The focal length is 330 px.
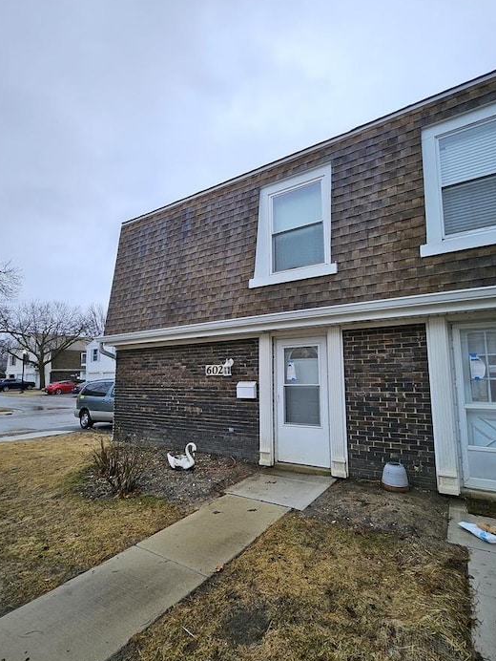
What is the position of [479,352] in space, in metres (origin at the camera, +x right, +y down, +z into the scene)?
(3.01, 0.29, 4.14)

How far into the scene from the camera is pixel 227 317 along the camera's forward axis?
604cm

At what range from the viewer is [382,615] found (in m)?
2.06

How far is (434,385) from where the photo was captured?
4.23m

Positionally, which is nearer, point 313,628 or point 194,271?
point 313,628

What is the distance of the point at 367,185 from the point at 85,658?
586 cm

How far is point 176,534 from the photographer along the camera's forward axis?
11.1 ft

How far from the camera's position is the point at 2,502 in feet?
14.6

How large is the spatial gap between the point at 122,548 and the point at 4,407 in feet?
72.8

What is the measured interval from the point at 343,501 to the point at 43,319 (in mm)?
49700

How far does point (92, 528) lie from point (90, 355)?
33053 mm

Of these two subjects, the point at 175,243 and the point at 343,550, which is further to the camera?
the point at 175,243

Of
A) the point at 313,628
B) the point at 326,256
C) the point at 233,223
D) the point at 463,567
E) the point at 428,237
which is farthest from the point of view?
the point at 233,223

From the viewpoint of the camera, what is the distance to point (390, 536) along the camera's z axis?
3.10 meters

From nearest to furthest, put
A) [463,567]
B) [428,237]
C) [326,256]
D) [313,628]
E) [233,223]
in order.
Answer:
[313,628], [463,567], [428,237], [326,256], [233,223]

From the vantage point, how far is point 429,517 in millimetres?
3477

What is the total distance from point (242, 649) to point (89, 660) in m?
0.86

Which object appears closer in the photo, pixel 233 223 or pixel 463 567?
pixel 463 567

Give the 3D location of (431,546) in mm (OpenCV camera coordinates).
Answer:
(1684, 1974, 2887)

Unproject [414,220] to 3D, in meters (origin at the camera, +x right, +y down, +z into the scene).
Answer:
(2.34, -1.54, 4.55)

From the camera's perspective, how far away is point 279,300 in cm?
554

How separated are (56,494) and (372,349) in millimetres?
4944

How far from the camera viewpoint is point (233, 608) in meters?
2.21
